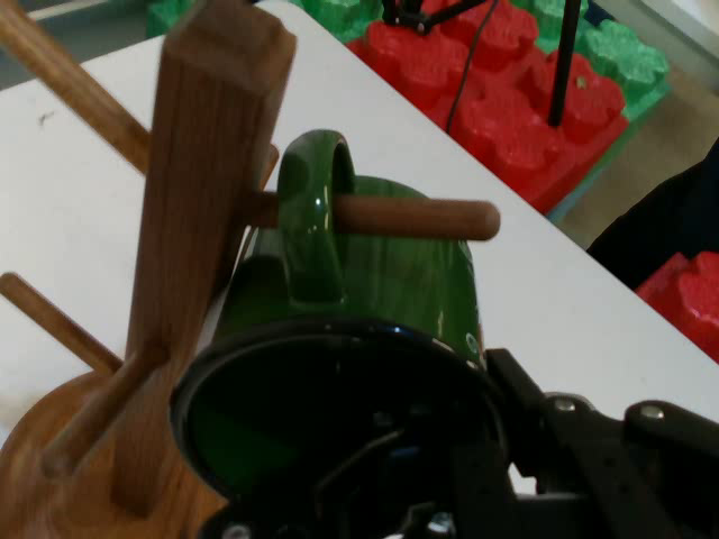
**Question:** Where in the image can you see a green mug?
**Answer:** [381, 282]

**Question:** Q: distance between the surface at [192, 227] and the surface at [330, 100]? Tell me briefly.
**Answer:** Estimated: 510 mm.

